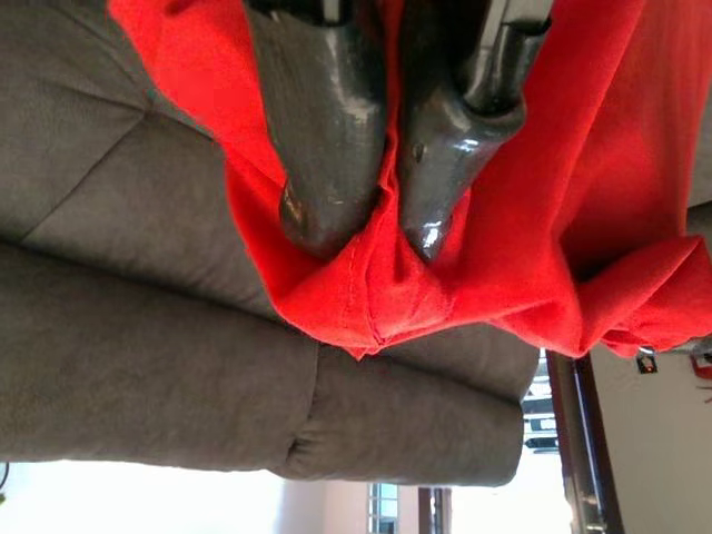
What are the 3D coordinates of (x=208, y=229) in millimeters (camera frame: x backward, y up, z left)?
(-587, 45, 202)

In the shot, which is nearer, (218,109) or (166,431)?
(218,109)

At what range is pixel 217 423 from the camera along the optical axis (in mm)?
590

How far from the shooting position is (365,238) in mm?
70

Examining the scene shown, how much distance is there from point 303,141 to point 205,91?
40 millimetres

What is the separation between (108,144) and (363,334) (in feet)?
1.719

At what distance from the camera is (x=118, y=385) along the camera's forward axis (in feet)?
1.635

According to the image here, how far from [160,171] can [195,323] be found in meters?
0.194

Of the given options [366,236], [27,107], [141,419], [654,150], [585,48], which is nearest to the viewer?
[366,236]

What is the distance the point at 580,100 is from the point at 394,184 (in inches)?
2.19

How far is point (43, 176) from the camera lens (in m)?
0.462

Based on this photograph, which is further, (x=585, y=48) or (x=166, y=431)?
(x=166, y=431)

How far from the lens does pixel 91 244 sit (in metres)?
0.506

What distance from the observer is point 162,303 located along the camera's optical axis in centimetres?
54.4

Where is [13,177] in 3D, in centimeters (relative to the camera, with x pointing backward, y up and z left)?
(-44.7, 8.9, 35.4)

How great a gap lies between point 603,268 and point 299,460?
700mm

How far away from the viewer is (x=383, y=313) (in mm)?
80

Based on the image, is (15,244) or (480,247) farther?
(15,244)

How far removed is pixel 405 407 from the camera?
0.822 m

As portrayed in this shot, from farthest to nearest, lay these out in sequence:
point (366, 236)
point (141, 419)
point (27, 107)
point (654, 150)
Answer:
point (141, 419)
point (27, 107)
point (654, 150)
point (366, 236)

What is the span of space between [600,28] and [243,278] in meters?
0.590

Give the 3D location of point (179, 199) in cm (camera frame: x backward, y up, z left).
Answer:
(-55.5, 8.1, 22.8)

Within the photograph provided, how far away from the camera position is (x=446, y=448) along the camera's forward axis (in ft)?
2.954
